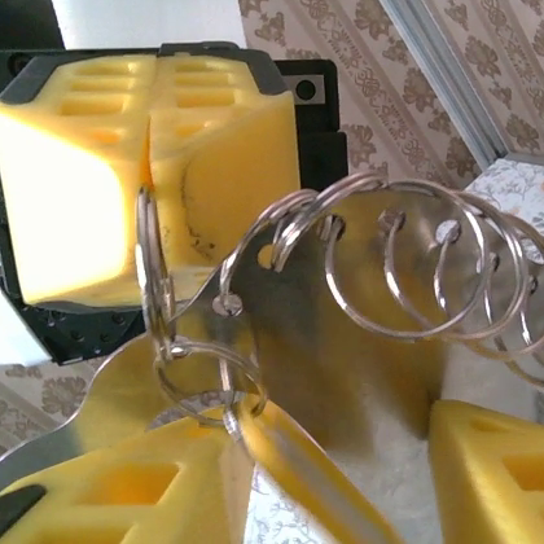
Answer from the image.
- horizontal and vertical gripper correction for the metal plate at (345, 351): Right: 0 millimeters, then up: 20 millimeters
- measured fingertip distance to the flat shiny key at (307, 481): 17 millimeters
